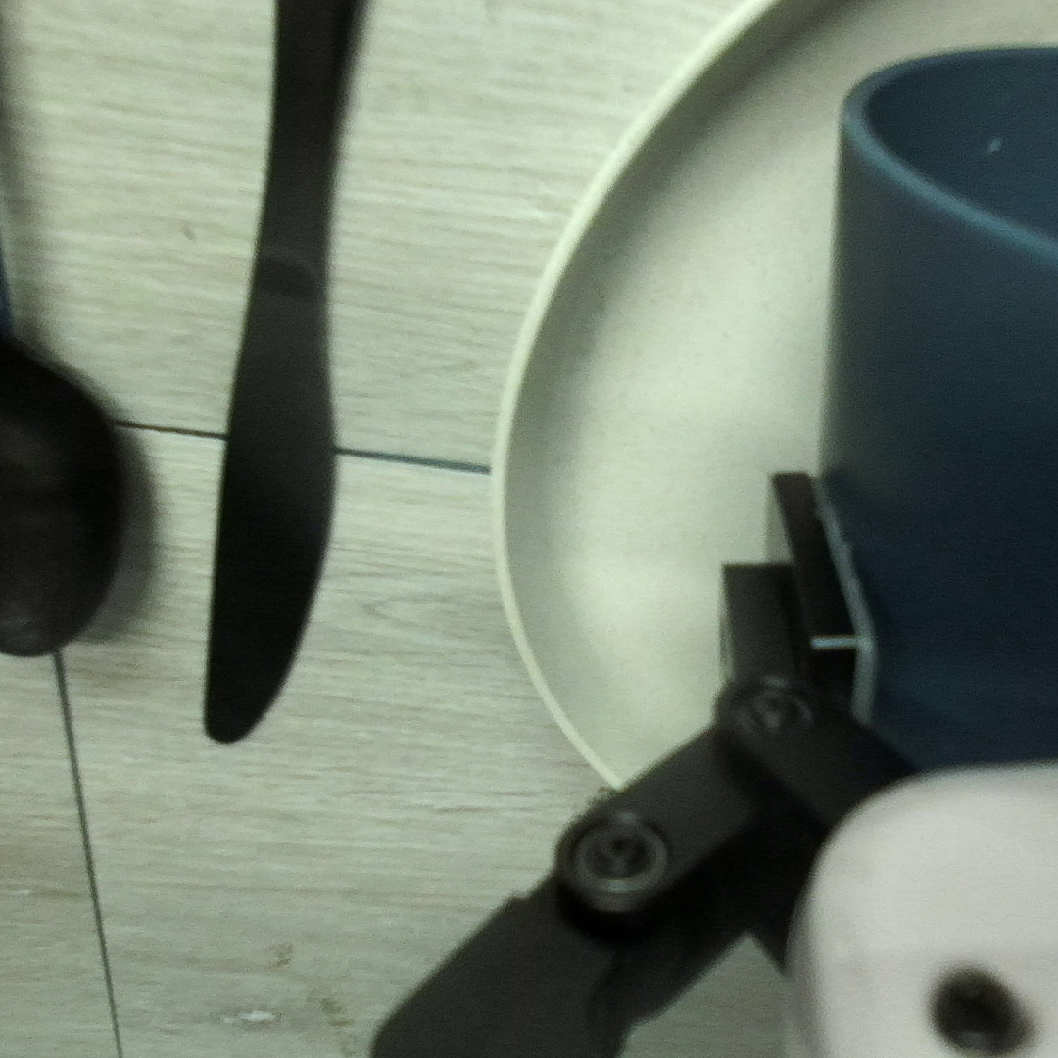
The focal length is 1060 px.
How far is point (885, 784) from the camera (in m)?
0.10
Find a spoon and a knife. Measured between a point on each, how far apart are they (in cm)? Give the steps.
Spoon: pixel (7, 460), depth ≈ 19.3 cm
Knife: pixel (281, 435), depth ≈ 20.7 cm
Difference in the image plane ≈ 4.5 cm
Depth difference = 20.7 - 19.3 = 1.4 cm
Total distance = √(difference in the image plane² + depth difference²) = √(4.5² + 1.4²) = 4.7 cm
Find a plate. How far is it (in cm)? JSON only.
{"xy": [660, 406], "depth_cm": 20.6}
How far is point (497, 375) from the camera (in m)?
0.20
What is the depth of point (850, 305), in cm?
12.0
